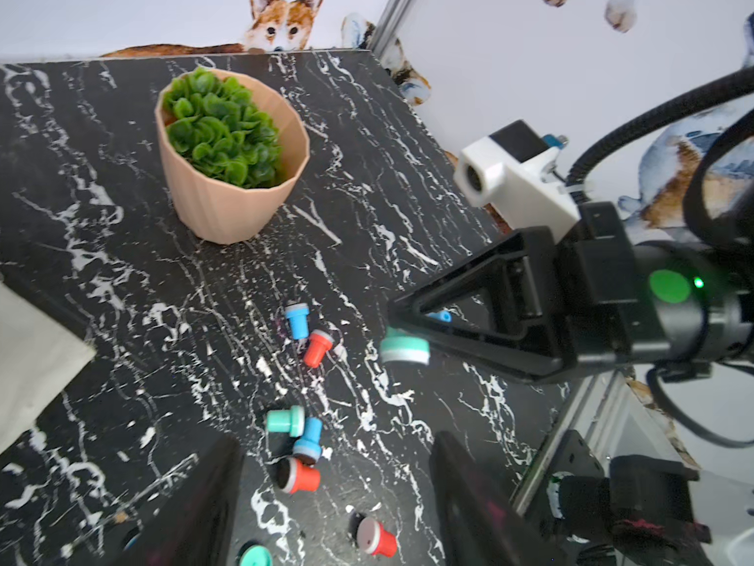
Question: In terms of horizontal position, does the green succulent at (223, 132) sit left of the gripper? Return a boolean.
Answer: True

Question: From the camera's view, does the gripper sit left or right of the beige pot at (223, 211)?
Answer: Right.

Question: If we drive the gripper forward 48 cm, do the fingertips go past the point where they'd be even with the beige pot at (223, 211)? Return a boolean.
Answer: True

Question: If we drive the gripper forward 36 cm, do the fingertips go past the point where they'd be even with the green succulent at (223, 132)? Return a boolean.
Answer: True

